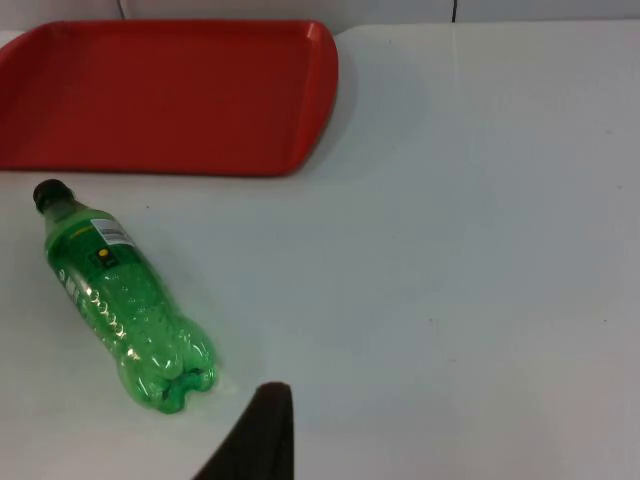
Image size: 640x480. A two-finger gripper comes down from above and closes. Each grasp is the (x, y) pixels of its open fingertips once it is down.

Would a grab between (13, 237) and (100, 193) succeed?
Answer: No

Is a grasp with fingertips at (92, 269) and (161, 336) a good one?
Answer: No

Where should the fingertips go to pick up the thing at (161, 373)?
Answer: [[56, 305], [154, 250]]

